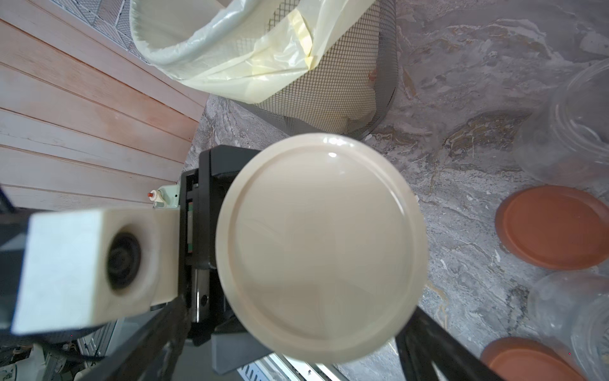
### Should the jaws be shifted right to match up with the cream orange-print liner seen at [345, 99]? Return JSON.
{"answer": true}

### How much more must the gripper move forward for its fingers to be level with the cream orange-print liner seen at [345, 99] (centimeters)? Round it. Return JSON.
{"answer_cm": 24}

